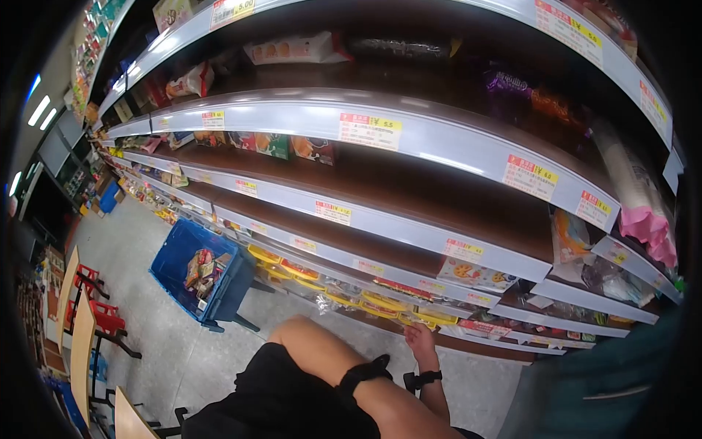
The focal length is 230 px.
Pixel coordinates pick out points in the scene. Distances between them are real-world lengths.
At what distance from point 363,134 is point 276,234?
17.86 inches

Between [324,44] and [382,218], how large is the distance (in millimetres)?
287

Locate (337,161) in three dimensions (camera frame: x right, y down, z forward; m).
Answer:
(-0.026, -0.109, 0.416)

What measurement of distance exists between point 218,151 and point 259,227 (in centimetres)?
24.7

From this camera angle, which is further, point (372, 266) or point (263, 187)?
point (372, 266)

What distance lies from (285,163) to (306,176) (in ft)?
0.186

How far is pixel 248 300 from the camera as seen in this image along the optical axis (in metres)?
1.558

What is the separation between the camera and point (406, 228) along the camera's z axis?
0.339 m

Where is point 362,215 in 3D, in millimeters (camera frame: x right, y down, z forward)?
(19, -6, 357)

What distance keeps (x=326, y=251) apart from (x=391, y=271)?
6.47 inches

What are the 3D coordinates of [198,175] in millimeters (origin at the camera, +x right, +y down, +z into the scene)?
(-392, -116, 476)

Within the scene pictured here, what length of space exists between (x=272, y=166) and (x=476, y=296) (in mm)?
558

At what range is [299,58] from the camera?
29.5cm

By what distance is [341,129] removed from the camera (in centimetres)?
22.0

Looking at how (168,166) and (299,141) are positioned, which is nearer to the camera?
(299,141)

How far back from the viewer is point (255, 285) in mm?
1482

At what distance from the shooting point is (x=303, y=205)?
0.387 m

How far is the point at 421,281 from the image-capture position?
49.0cm

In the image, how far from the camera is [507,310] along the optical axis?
452 millimetres

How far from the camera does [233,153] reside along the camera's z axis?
1.641 feet
